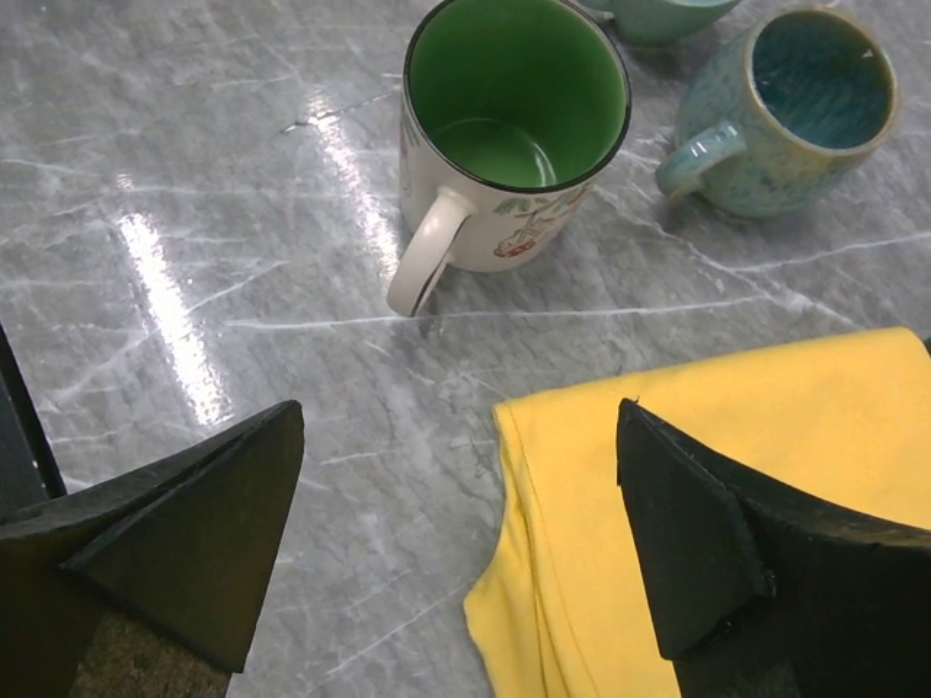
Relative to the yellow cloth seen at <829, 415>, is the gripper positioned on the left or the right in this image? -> Left.
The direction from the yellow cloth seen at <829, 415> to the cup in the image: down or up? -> Up.
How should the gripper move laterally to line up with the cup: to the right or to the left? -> Right.
